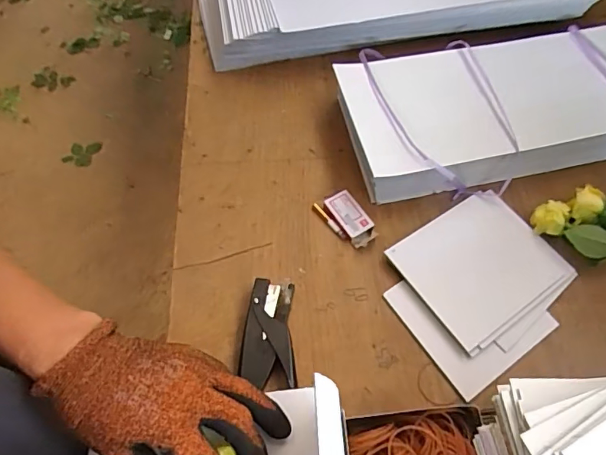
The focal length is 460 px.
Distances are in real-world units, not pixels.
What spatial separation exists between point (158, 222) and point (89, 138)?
61.2cm

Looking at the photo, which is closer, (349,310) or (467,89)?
(349,310)

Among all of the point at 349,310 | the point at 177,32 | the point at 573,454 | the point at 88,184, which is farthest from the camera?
the point at 177,32

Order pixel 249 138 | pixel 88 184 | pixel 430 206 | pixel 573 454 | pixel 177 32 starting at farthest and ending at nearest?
pixel 177 32 → pixel 88 184 → pixel 249 138 → pixel 430 206 → pixel 573 454

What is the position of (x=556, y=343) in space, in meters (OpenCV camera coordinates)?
(0.309, 0.142, 0.529)

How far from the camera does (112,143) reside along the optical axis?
1.963 metres

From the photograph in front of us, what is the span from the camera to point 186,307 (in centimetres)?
58.6

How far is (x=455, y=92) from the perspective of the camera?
0.700m

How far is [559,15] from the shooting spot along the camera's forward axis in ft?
2.455

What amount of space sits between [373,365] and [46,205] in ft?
5.346

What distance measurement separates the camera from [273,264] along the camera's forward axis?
0.605m

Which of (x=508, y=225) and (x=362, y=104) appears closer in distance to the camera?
(x=508, y=225)

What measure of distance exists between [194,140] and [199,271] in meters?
0.212

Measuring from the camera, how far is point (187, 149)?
697 millimetres

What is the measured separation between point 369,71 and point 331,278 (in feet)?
1.080

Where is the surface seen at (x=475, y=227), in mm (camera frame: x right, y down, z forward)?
(234, 0, 596)

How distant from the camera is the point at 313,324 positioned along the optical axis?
1.821 ft

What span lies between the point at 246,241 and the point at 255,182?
96mm

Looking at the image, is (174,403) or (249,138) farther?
(249,138)

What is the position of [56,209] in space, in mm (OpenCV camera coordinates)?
(-882, -65, 1750)

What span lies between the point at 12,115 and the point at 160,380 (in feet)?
7.175

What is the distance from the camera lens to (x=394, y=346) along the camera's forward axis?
1.763 ft

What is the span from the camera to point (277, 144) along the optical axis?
0.710 metres
